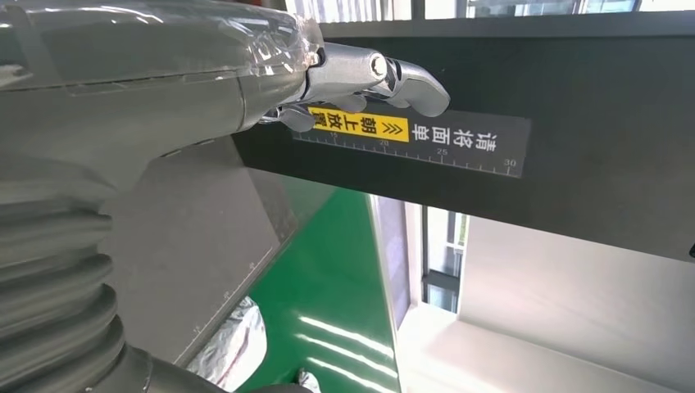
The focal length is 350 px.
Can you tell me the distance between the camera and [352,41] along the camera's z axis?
0.831 ft
